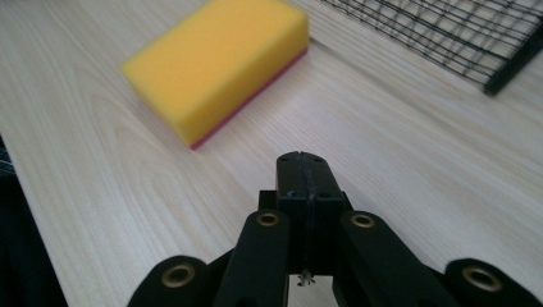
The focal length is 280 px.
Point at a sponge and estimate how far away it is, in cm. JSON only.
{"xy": [204, 68], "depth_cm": 16.3}
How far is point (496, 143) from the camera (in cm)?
15.0
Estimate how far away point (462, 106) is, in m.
0.163
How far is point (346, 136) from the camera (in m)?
0.165
